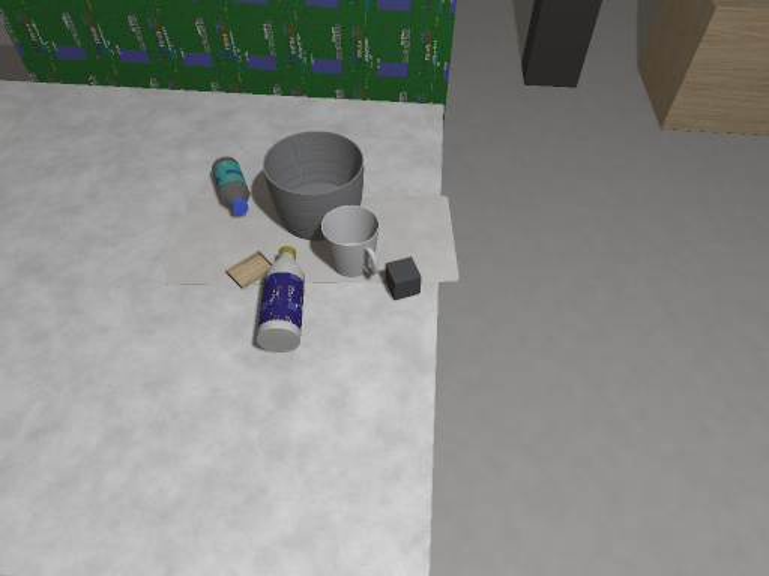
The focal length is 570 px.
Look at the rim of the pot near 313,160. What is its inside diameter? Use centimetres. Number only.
17

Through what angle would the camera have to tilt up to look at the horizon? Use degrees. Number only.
51

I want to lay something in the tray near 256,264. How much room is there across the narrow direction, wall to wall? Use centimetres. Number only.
4

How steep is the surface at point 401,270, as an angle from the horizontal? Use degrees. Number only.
0

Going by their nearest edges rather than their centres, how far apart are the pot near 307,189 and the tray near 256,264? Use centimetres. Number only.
7

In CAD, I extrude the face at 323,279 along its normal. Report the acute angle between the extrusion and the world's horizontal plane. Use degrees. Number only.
89

